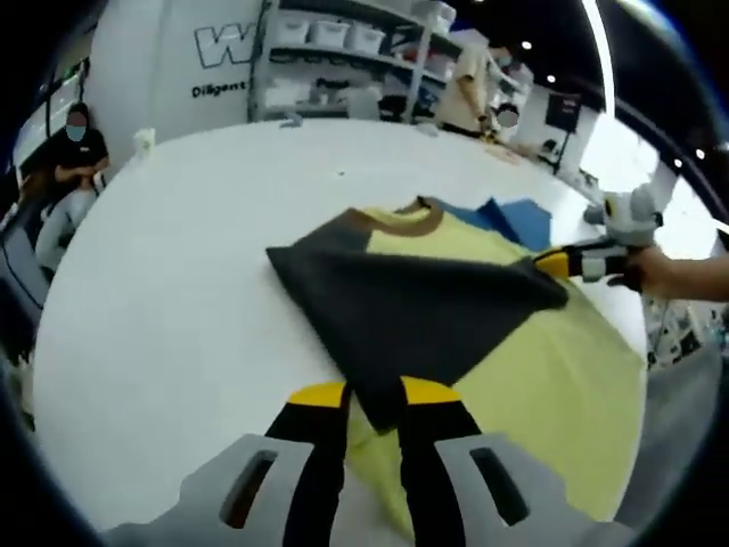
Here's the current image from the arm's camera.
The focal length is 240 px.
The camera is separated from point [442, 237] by 25.6 cm.
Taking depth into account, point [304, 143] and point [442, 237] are 42.4 cm apart.
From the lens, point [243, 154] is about 45.2 cm away.
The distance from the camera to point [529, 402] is 13.4 cm.
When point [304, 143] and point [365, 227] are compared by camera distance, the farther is point [304, 143].
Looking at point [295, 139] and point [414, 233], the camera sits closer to point [414, 233].
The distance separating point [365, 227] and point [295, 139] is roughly 42.9 cm.
